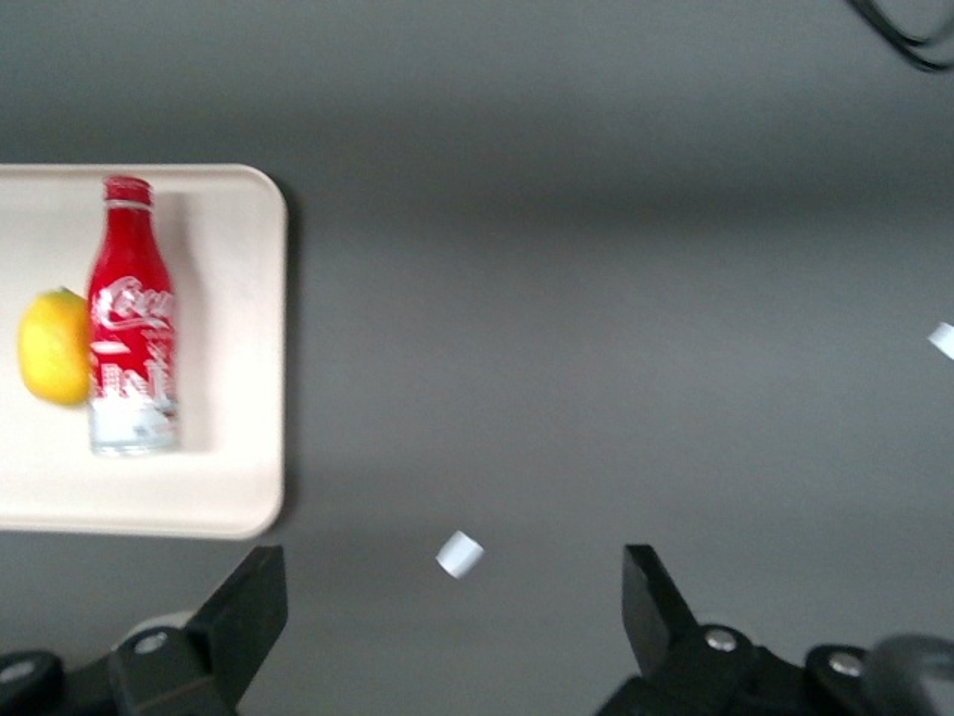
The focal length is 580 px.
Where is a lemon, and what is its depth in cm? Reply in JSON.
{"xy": [55, 345], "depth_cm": 37.2}
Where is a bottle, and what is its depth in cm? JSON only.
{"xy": [131, 321], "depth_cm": 37.0}
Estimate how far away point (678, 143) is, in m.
0.405
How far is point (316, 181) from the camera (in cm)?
41.6
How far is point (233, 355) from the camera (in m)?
0.413
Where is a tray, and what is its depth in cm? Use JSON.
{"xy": [239, 358], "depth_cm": 41.3}
